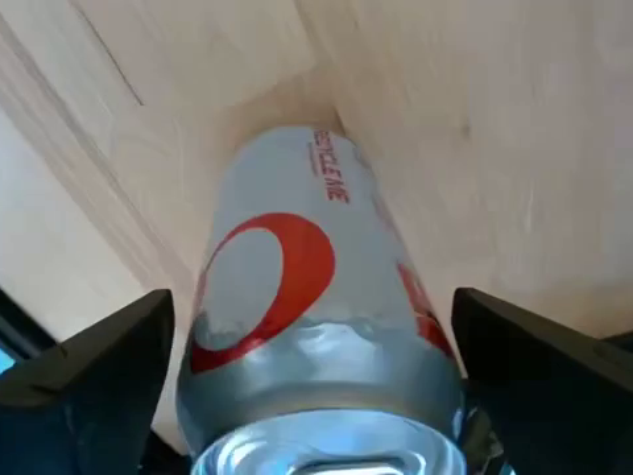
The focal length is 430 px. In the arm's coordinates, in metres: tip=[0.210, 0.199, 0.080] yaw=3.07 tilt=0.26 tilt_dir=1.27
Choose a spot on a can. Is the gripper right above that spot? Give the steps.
Can: pixel (319, 383)
Spot straight below the gripper: (318, 314)
Gap right in the image ≈ -0.001 m
Gap up in the image ≈ 0.011 m (measured in the arm's xy plane; from this camera angle, the point appears below the landing spot)
Image right, in the arm's axes = (cos(yaw), sin(yaw)) = (cos(3.07), sin(3.07)) = (-0.997, 0.072)
Image up, in the arm's axes = (-sin(yaw), cos(yaw)) = (-0.072, -0.997)
Move = gap right · image right + gap up · image up = -0.001 · (-0.997, 0.072) + 0.011 · (-0.072, -0.997) = (0.000, -0.011) m
New position = tip + move = (0.210, 0.199) + (0.000, -0.011) = (0.210, 0.188) m
Length of the move = √(0.000² + (-0.011)²) = 0.011 m
Lined up (within 0.02 m)? 0.011 < 0.02, so yes
